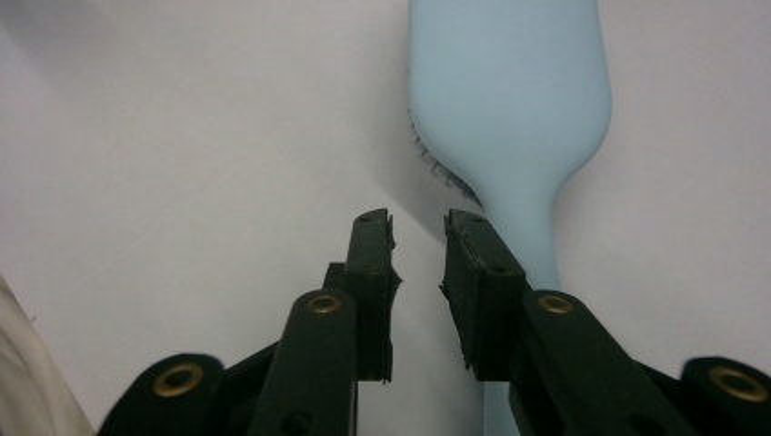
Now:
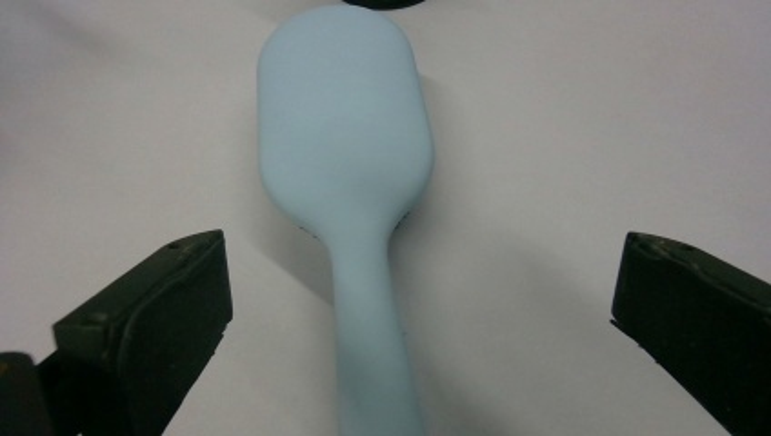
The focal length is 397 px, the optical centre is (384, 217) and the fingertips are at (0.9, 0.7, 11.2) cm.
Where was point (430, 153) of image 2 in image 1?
[607, 112]
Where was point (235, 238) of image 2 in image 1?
[349, 160]
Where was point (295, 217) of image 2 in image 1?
[451, 162]
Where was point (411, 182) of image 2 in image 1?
[585, 143]
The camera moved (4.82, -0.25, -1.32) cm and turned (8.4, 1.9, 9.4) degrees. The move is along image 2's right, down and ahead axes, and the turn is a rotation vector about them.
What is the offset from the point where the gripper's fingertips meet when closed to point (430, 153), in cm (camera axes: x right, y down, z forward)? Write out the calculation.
Match in image 1: (607, 112)
Lens distortion: small
Without the rotation = (607, 112) rotated by (-8.4, -1.9, -9.4) degrees = (569, 141)
Shift in x = 569 − 430 = 139 px
Pixels from centre = 569 − 384 = 185 px
Depth = (focal length × move right − pixels from centre × move ahead) / shift = (397 × 4.82 − 185 × (-1.32)) / 139 = (1913.54 − (-244.2)) / 139 = 2157.74 / 139 = 15.5 cm
Right of the camera = (x − centre x) × depth / focal length = (430 − 384) × 15.5 / 397 = 1.8 cm
Down from the camera = (y − centre y) × depth / focal length = (153 − 217) × 15.5 / 397 = -2.5 cm
From the fingertips = (right, down, depth) − fingertips = (1.8, -2.5, 15.5) − (0.9, 0.7, 11.2) = (0.9, -3.2, 4.3) cm
Between the fingers? no
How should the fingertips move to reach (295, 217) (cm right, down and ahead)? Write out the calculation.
Match in image 1: (451, 162)
Lens distortion: small
Without the rotation = (451, 162) rotated by (-8.4, -1.9, -9.4) degrees = (432, 211)
Shift in x = 432 − 295 = 137 px
Pixels from centre = 432 − 384 = 48 px
Depth = (focal length × move right − pixels from centre × move ahead) / shift = (397 × 4.82 − 48 × (-1.32)) / 137 = (1913.54 − (-63.36)) / 137 = 1976.9 / 137 = 14.4 cm
Right of the camera = (x − centre x) × depth / focal length = (295 − 384) × 14.4 / 397 = -3.2 cm
Down from the camera = (y − centre y) × depth / focal length = (217 − 217) × 14.4 / 397 = 0.0 cm
From the fingertips = (right, down, depth) − fingertips = (-3.2, 0.0, 14.4) − (0.9, 0.7, 11.2) = (-4.1, -0.7, 3.2) cm
Between the fingers? no
